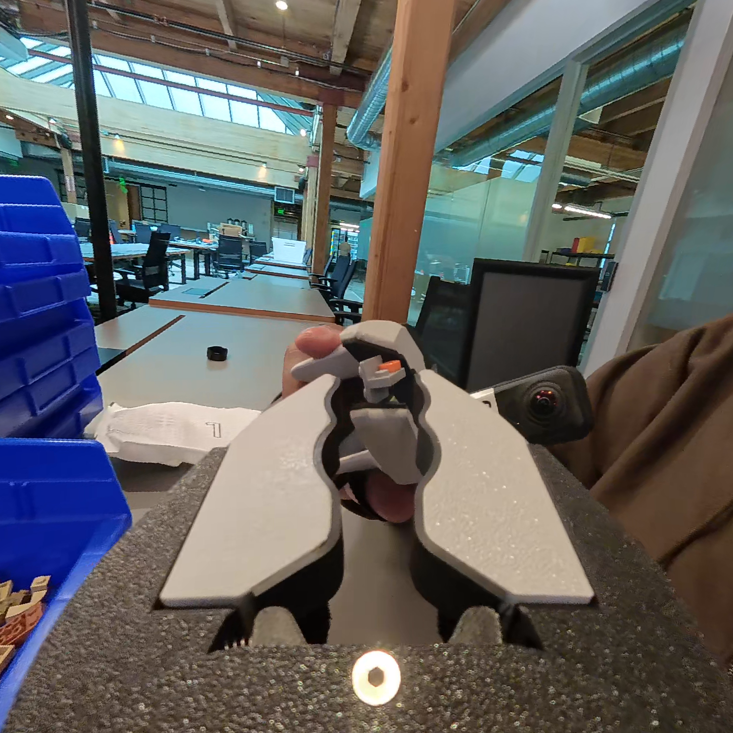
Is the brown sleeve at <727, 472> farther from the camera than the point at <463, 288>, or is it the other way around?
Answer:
The point at <463, 288> is more distant.
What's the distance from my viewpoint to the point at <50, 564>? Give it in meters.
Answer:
Around 0.254 meters.
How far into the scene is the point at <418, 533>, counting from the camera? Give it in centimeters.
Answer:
Roughly 7.0 centimeters from the viewpoint.
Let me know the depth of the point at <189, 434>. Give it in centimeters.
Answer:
That's 42.8 centimeters.
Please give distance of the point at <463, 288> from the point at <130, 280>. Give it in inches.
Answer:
Around 140.8 inches, point to point.
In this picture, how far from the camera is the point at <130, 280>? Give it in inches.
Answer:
It's roughly 155.4 inches from the lens.
